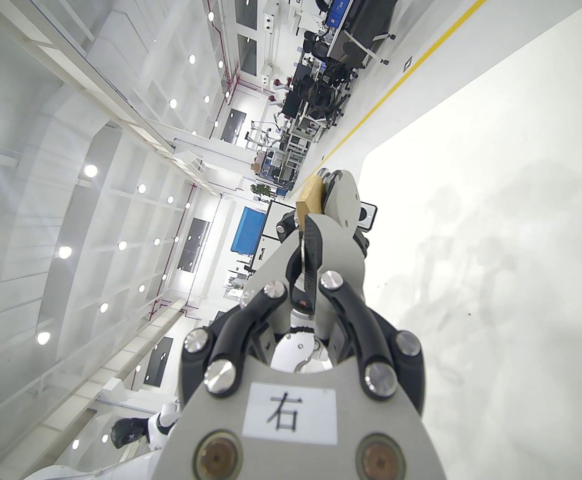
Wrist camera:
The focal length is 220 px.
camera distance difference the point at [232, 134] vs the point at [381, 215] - 5319 mm
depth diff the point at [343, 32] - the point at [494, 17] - 1311 mm
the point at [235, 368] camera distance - 63 mm
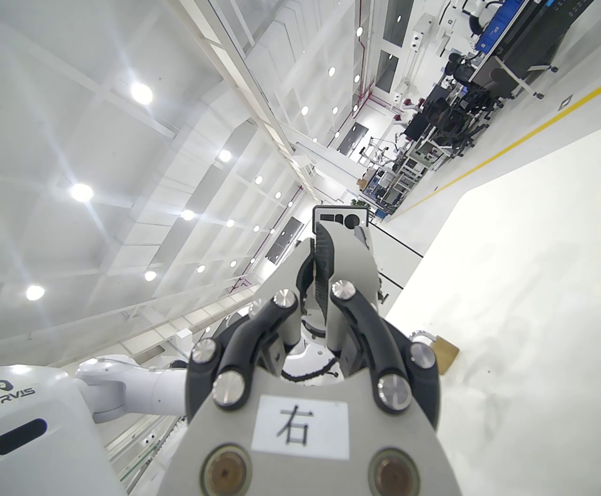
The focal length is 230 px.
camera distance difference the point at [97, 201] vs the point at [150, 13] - 519 mm
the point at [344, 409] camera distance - 62 mm
